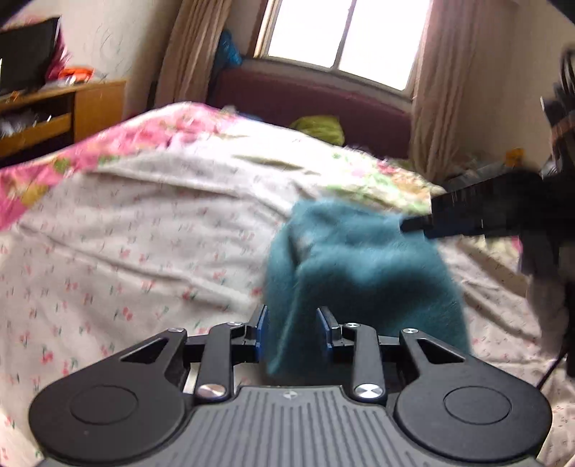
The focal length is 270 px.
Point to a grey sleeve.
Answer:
(546, 287)

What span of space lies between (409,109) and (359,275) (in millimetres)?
2187

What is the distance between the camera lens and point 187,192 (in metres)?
0.388

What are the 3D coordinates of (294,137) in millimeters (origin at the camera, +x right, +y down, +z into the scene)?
(16, -452, 1016)

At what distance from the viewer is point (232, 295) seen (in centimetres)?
24.9

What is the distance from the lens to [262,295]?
0.868 ft

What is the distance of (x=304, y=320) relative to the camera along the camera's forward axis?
7.78 inches

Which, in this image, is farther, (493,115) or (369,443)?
(493,115)

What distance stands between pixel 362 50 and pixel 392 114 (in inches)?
26.80

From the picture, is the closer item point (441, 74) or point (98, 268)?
point (98, 268)

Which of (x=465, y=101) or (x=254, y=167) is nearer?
(x=254, y=167)

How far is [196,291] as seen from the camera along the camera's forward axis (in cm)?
24.0

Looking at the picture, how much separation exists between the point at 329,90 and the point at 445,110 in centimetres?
90.7

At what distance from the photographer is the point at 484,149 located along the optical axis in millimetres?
1716

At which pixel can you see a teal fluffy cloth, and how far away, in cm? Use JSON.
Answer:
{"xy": [359, 273], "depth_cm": 22.9}

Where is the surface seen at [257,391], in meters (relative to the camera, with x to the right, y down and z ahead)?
(-0.008, 0.036, 0.061)

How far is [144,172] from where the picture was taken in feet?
1.321

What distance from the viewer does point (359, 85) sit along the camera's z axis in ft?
6.003

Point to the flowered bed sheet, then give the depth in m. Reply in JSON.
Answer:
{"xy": [143, 233], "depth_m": 0.301}

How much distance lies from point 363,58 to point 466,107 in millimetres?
952
